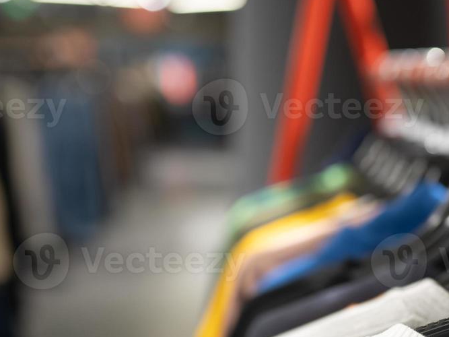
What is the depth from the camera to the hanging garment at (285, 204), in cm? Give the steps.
Edges: (225, 230), (350, 167)
Actual span across the view ≈ 29.4 cm
Apparent span = sqrt((350 - 225)^2 + (230 - 167)^2) = 140 px
Focal length ≈ 800 px
Distance = focal length * actual span / apparent span = 800 * 29.4 / 140 = 168.0 cm
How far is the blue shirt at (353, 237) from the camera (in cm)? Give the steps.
Edges: (263, 292), (445, 187)
Actual span across the view ≈ 30.1 cm
Apparent span = sqrt((445 - 263)^2 + (292 - 187)^2) = 210 px
Distance = focal length * actual span / apparent span = 800 * 30.1 / 210 = 114.7 cm
